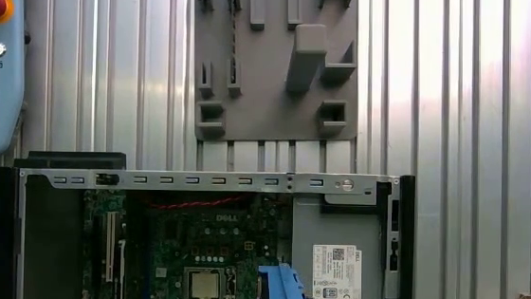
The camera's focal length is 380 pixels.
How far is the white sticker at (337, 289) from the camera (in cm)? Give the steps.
Actual size ≈ 4.1 cm
Edge pixels: (313, 289), (360, 289)
Size in pixels = 360 - 313 = 47 px
Depth = focal length * actual size / size in pixels = 380 * 4.1 / 47 = 33.1 cm
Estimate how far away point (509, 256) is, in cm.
48.3
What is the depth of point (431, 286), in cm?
48.4
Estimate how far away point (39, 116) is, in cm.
48.6
